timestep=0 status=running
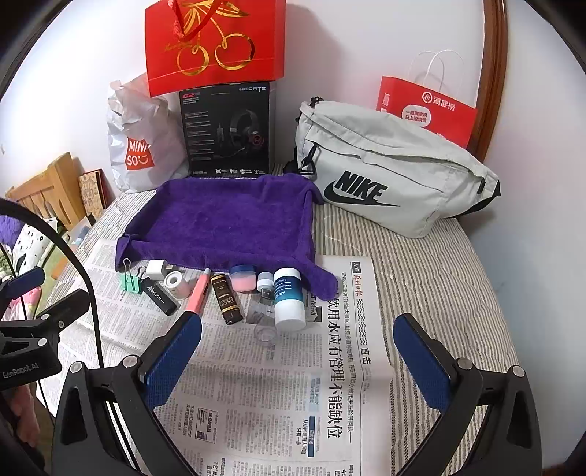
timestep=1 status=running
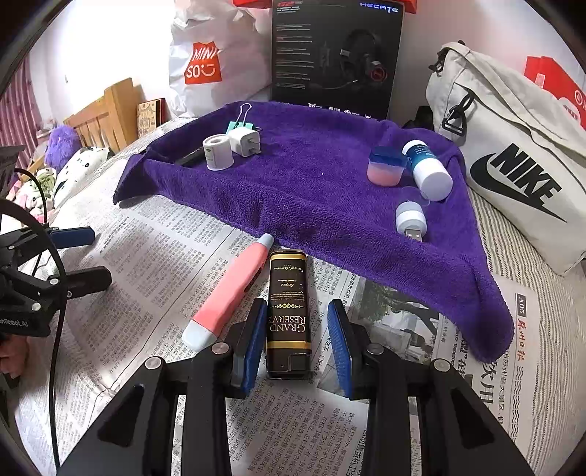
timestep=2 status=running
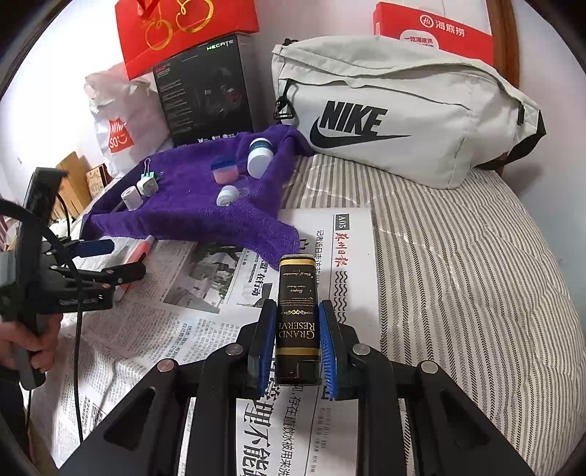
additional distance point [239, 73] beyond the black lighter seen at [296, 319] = 7.8 inches
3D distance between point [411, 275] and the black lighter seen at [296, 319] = 4.1 inches
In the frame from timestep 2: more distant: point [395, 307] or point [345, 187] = point [345, 187]
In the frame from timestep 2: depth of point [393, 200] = 9.1 inches
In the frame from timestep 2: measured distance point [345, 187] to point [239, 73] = 11.9 inches
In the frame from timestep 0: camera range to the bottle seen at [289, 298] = 10.2 inches
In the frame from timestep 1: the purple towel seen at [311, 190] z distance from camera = 7.5 inches
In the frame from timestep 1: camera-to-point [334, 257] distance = 5.6 inches
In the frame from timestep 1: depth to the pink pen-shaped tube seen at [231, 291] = 4.8 inches
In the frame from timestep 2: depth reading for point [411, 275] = 6.4 inches
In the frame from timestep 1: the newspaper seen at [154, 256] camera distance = 5.9 inches
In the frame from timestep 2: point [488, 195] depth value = 9.1 inches
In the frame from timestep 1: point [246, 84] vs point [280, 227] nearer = point [280, 227]
